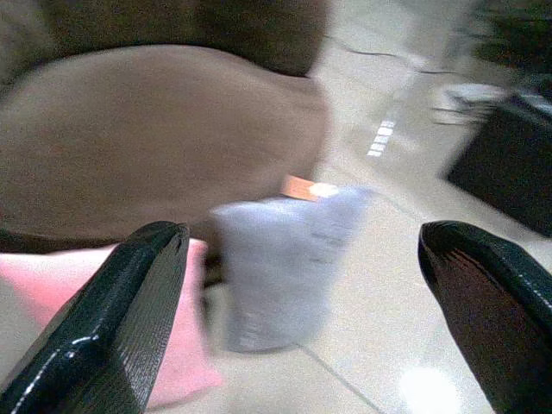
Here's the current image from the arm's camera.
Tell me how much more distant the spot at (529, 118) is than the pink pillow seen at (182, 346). 30.5 cm
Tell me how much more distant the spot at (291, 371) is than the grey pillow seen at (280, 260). 16.8 cm
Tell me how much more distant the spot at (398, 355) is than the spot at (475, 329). 68.6 cm
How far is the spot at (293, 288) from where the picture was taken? 60.9 cm
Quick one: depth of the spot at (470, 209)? 104.8 cm
